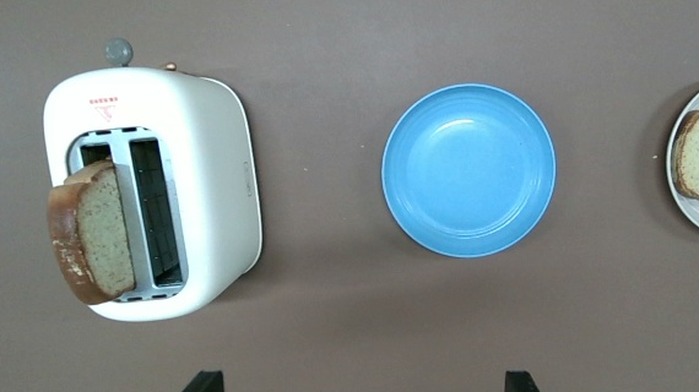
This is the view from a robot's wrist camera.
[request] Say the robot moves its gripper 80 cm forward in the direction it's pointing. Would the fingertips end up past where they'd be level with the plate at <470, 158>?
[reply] Yes.
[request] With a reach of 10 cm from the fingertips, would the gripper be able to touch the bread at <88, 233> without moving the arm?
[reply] No.
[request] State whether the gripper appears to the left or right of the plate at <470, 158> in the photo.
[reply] Left.
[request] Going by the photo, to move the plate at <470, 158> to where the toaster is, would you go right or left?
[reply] Left.
